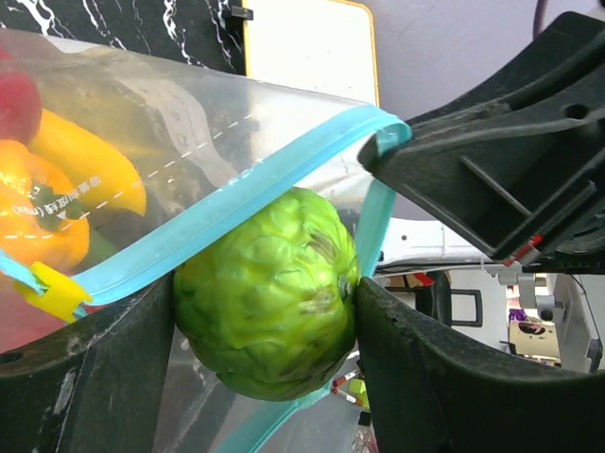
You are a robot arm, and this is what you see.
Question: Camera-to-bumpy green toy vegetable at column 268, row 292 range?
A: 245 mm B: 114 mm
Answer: B

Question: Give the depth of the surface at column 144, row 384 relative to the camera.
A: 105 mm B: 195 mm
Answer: A

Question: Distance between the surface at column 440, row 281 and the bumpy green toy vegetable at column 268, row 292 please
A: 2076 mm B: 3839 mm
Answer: A

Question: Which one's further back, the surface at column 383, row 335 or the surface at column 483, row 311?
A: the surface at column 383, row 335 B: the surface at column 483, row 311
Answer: B

